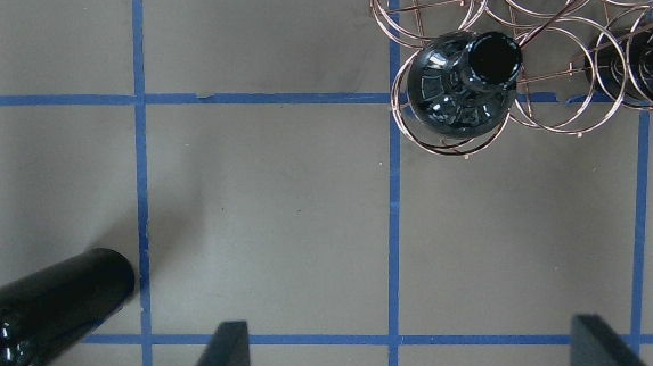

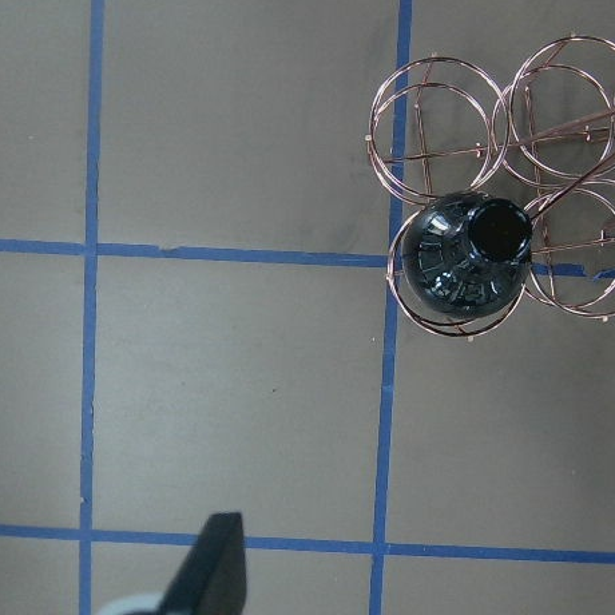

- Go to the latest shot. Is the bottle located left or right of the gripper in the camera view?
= right
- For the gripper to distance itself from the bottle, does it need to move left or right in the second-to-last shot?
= left
